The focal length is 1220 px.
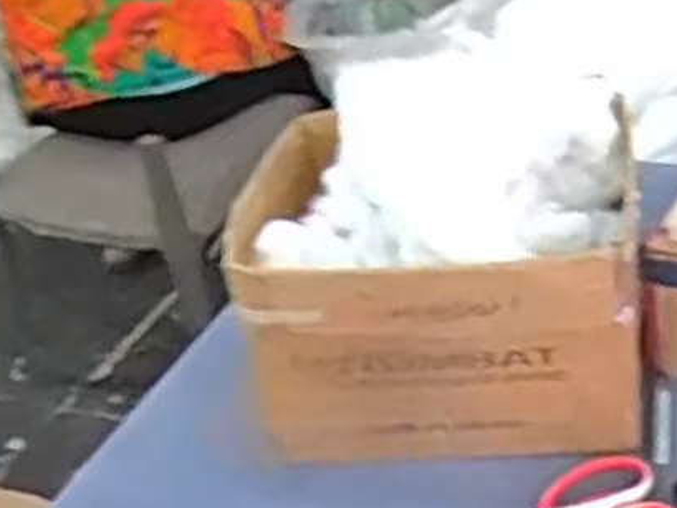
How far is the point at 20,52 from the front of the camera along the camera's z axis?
2341 mm

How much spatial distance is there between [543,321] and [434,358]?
89 mm

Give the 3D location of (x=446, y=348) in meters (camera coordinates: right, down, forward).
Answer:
(0.080, 0.070, 0.900)

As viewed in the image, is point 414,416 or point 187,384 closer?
point 414,416

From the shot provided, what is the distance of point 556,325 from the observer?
871 mm

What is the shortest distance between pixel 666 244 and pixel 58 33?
1611 millimetres

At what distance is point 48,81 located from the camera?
7.746 ft

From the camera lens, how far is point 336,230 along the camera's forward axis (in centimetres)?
97.1

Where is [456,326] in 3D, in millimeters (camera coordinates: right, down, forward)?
(86, 53, 886)

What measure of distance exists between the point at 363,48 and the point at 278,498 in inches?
53.05

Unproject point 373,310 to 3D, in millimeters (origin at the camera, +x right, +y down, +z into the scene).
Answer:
(26, 41, 891)

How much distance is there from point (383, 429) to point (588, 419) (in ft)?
0.526

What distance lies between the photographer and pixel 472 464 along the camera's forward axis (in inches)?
37.77

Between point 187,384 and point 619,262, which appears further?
point 187,384

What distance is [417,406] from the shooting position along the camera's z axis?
0.939 m

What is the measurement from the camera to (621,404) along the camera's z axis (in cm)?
92.0

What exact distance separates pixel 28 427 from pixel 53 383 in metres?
0.121

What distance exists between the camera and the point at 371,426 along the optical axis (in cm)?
95.7

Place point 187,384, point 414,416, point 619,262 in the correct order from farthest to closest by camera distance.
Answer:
point 187,384, point 414,416, point 619,262

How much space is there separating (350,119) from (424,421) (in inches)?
9.78

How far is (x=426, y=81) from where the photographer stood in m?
0.990

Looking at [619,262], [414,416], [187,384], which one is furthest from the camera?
[187,384]
